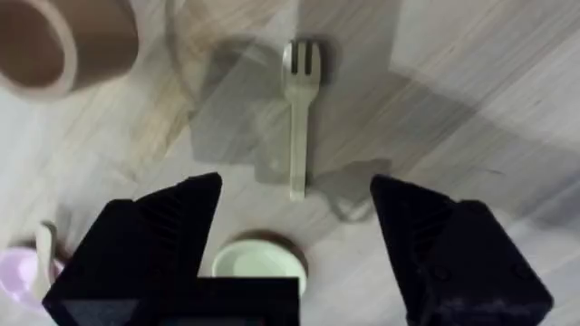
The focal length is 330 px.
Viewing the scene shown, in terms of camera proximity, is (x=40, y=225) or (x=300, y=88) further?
(x=40, y=225)

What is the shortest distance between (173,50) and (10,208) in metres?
0.21

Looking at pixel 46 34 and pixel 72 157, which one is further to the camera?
pixel 72 157

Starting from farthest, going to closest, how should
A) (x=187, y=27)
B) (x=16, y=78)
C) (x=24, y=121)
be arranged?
1. (x=24, y=121)
2. (x=187, y=27)
3. (x=16, y=78)

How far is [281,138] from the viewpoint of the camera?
234 millimetres

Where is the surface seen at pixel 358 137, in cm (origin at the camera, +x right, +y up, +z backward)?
(4.5, 1.5, -22.9)

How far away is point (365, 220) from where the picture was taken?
0.26 meters

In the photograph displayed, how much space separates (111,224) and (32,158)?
0.534 feet

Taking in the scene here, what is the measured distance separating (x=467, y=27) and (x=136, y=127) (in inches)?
8.98

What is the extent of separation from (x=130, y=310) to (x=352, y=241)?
0.18 metres

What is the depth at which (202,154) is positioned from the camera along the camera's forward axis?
245 mm

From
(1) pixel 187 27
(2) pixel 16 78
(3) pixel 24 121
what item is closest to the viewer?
(2) pixel 16 78

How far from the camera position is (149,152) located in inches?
9.77

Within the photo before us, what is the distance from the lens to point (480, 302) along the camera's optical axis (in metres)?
0.09

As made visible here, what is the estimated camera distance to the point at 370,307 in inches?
11.54

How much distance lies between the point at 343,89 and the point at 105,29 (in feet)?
0.47

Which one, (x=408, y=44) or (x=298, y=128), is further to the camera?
(x=298, y=128)

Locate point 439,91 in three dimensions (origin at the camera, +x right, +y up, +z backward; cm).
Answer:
(9.3, 4.3, -21.2)

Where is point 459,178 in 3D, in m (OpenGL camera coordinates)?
(0.117, -0.015, -0.236)

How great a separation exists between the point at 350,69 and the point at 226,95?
0.08 m

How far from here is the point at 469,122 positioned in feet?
0.72

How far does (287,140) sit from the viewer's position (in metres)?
0.23

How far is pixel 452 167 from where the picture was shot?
0.23 metres
